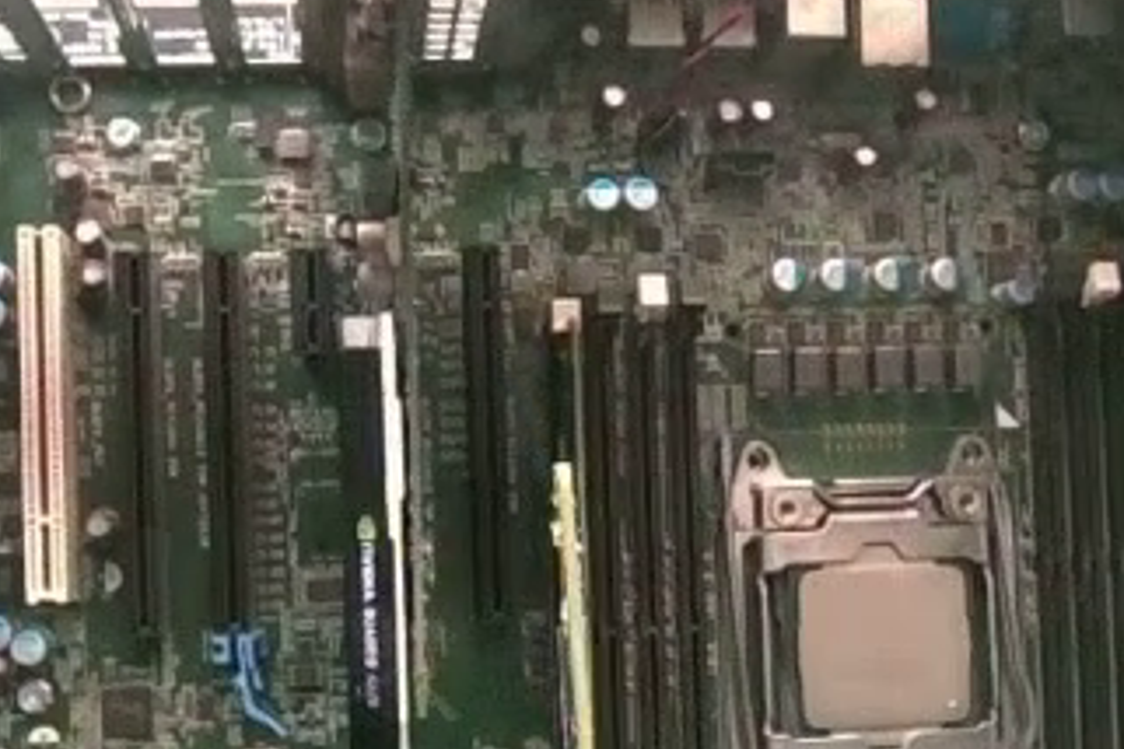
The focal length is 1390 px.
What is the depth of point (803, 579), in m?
0.339
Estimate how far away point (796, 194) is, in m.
0.350
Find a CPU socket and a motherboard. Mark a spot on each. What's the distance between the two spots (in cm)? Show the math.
CPU socket: pixel (880, 687), depth: about 34.1 cm
Motherboard: pixel (519, 530), depth: about 33.8 cm
Difference across the image: about 9.7 cm
Depth difference = 34.1 - 33.8 = 0.3 cm
Distance = sqrt(difference across the image^2 + depth difference^2) = sqrt(9.7^2 + 0.3^2) = 9.7 cm
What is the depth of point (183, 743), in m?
0.328
